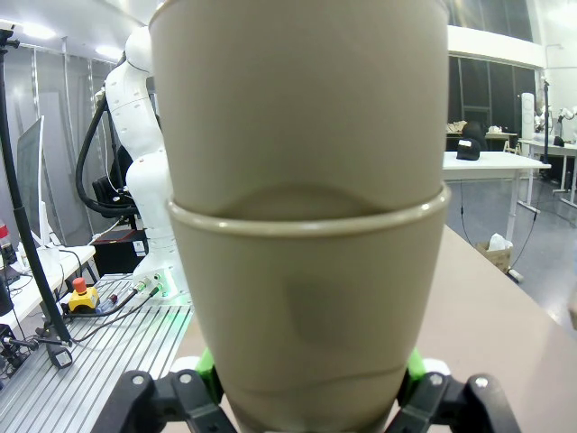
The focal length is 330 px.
nearer the camera, point x=314, y=317 or point x=509, y=120 = point x=314, y=317
point x=523, y=210 z-depth (centimetres) = 335.2
distant one of point x=68, y=419, point x=210, y=256 = point x=68, y=419
point x=481, y=398 distance to camera (centimetres) = 7.2
camera-to-point x=429, y=271 distance (centimetres) = 7.5
